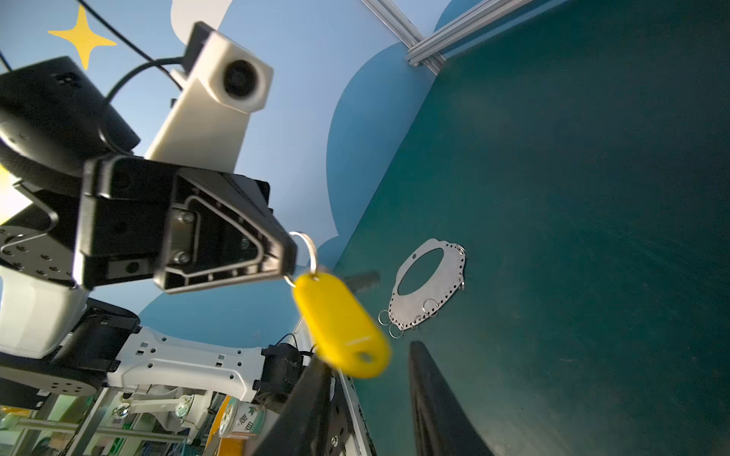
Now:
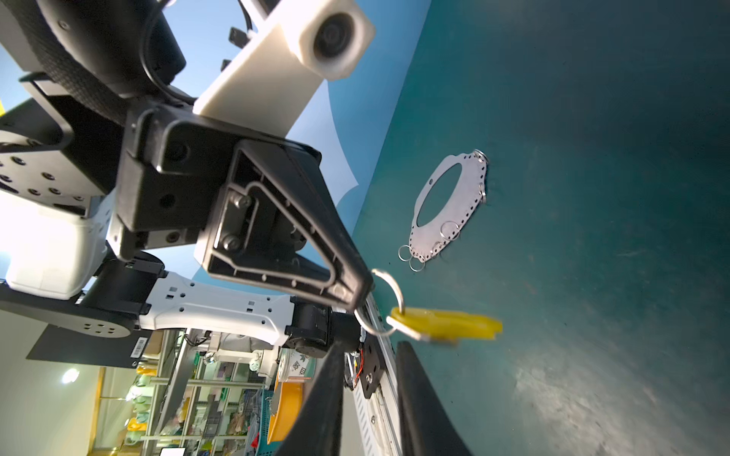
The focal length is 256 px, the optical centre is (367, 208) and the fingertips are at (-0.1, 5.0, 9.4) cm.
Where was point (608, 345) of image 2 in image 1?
[552, 430]
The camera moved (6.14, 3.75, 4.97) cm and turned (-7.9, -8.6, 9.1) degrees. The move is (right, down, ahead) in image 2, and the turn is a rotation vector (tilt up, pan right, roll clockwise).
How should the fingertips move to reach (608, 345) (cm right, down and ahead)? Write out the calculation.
Match in image 1: (552, 430)
Lens distortion: small, but non-square pixels can throw off triangulation
Depth ≈ 16.2 cm
Right of the camera ≈ 15.2 cm
Down from the camera ≈ 8.2 cm
From the fingertips = (right, down, depth) - fingertips = (15.2, 8.2, 16.2) - (-0.1, 5.0, 9.4) = (15.3, 3.2, 6.8) cm
Between the fingers? no
